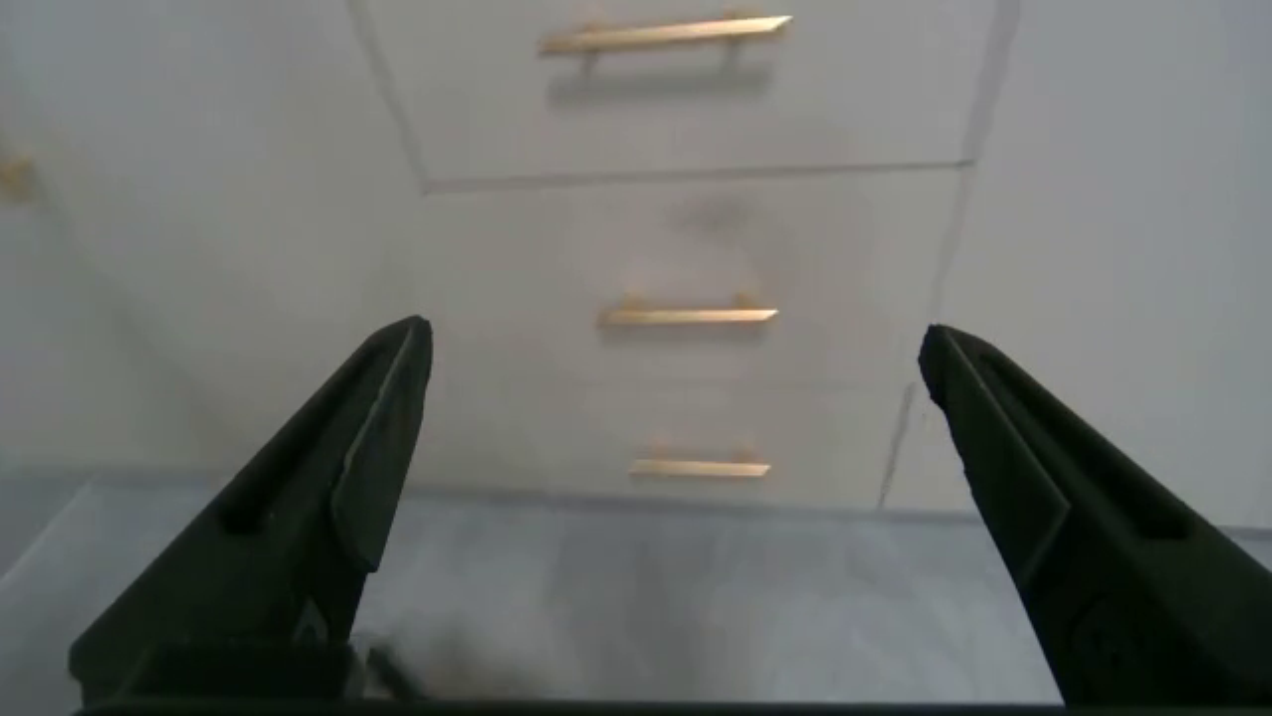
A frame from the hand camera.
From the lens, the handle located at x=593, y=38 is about 40.7cm away.
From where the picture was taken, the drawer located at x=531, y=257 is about 55.1cm away.
